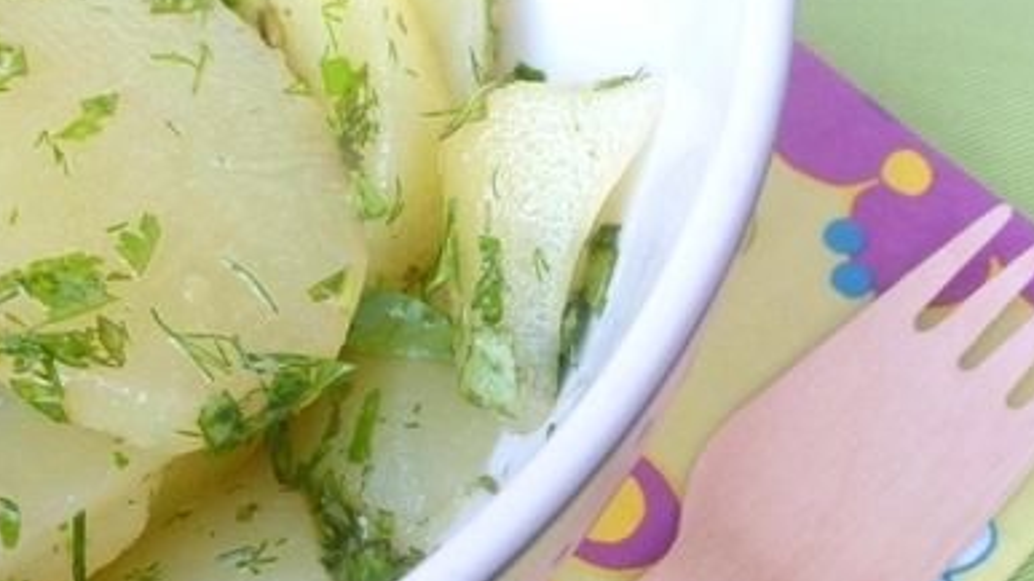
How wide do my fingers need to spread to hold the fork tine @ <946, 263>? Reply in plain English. 0.4 cm, roughly.
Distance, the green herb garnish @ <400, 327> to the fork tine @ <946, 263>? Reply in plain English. Around 8.3 cm, point to point.
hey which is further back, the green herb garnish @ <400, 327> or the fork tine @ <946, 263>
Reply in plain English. It's the fork tine.
